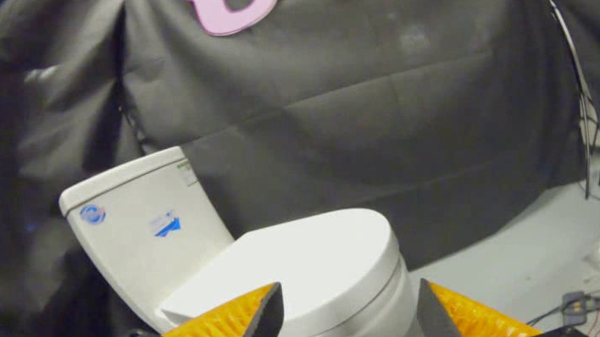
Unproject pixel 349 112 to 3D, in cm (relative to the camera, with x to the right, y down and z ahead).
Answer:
(13.5, -18.3, 76.1)

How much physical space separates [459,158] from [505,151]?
0.18 m

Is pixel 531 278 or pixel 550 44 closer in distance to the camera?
pixel 531 278

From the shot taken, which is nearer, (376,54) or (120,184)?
(120,184)

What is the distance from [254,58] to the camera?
0.76m

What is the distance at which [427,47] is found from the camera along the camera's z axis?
26.67 inches

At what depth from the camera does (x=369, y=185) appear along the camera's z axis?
804 millimetres

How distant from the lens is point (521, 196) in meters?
0.77

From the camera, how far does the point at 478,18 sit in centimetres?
61.7

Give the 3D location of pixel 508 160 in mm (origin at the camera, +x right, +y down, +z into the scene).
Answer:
(682, -40, 736)

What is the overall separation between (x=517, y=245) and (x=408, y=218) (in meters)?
0.44

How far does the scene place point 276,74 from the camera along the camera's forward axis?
766 mm

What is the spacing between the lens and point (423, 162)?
76.9cm

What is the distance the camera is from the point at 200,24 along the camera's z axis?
759mm

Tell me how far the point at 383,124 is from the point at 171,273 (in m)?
0.70

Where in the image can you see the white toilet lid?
(307, 267)

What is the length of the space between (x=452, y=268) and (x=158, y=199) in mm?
907

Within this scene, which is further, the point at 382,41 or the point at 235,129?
the point at 235,129

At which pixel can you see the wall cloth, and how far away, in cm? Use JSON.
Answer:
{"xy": [358, 102], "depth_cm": 75.0}
